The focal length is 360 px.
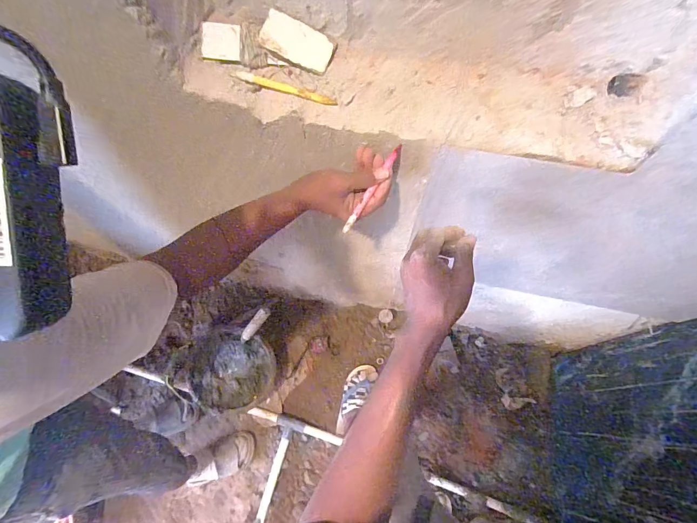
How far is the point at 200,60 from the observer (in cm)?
47.1

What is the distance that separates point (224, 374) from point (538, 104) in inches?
44.09

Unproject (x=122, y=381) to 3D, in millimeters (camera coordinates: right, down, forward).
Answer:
(-774, 412, 1246)

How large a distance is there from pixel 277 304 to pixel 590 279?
0.94m

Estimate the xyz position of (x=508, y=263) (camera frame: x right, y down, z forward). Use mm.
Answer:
(303, 4, 689)

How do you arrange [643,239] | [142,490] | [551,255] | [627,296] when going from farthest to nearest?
[142,490]
[627,296]
[551,255]
[643,239]

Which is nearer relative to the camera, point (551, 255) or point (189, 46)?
point (189, 46)

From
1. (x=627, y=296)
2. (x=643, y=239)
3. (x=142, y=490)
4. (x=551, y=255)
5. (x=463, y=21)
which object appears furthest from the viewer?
(x=142, y=490)

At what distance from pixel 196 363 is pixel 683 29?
1306 millimetres

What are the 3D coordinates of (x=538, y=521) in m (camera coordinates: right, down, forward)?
(0.590, 0.806, 1.125)

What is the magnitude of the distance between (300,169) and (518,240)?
1.252 feet

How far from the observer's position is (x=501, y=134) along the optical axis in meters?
0.46

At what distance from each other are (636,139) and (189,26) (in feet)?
1.83

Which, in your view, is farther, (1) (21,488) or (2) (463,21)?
(1) (21,488)

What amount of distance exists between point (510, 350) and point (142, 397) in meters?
1.32

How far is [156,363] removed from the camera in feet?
4.31

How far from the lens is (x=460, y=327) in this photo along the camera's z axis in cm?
135.8

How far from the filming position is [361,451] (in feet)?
1.21

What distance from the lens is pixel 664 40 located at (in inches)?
15.89

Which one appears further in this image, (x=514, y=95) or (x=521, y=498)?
(x=521, y=498)

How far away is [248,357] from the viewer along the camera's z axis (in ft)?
3.95

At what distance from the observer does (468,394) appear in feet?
4.30

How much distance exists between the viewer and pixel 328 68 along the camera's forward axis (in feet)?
1.60
